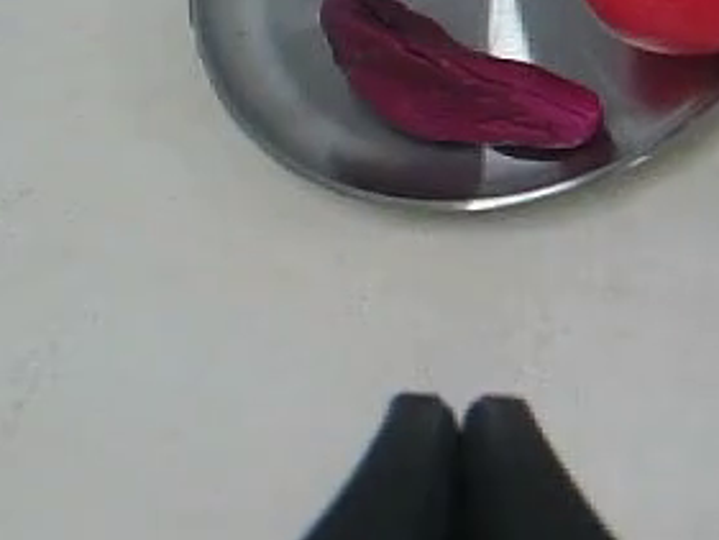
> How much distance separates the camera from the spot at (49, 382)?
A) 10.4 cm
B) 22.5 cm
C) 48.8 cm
C)
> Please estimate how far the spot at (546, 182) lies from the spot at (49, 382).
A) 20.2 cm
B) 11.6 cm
A)
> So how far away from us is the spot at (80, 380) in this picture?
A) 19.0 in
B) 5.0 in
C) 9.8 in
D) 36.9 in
A)
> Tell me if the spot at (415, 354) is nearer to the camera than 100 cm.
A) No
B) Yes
B)
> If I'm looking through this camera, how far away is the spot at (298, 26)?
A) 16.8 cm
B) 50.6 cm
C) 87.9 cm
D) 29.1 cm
B)
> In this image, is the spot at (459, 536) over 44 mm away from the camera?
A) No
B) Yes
B)
